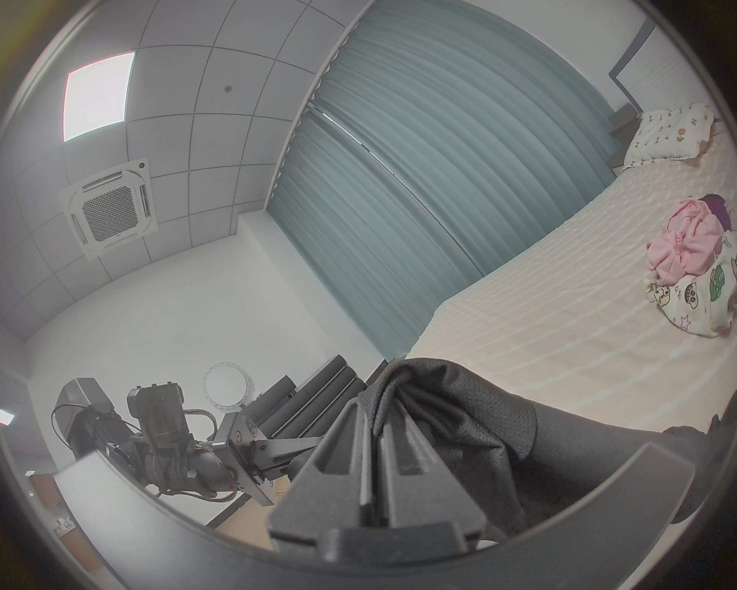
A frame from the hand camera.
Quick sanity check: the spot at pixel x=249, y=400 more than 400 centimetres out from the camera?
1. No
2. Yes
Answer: 1. No
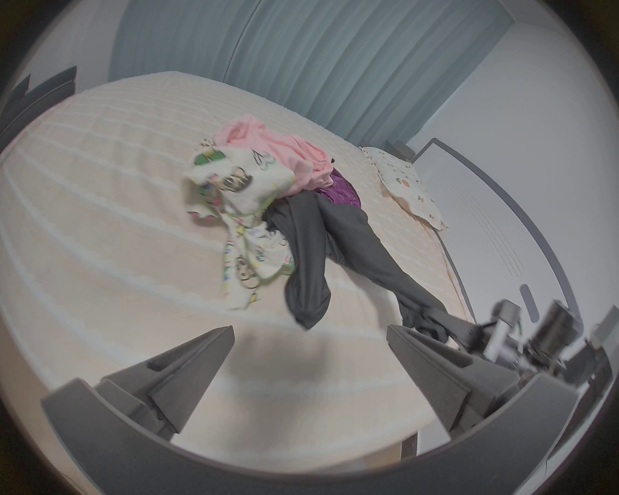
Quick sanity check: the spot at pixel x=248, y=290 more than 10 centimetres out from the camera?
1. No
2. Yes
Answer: 2. Yes
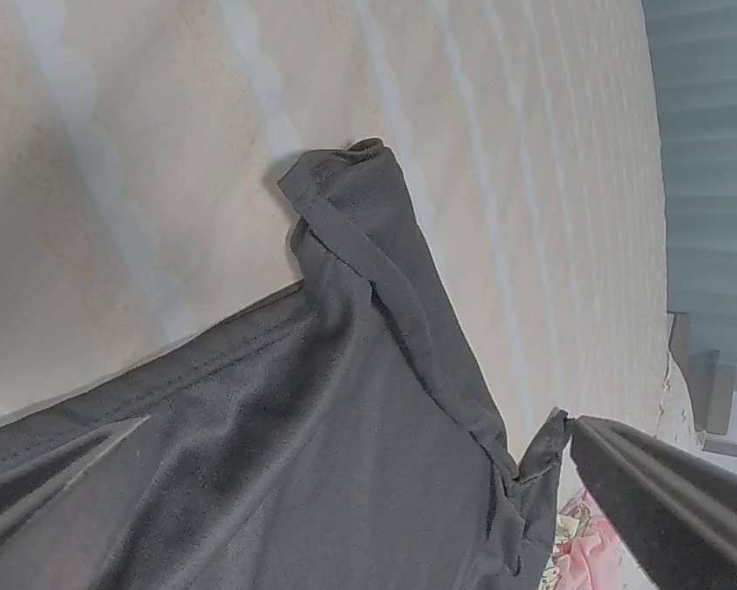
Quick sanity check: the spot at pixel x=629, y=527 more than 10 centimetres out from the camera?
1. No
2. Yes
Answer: 1. No
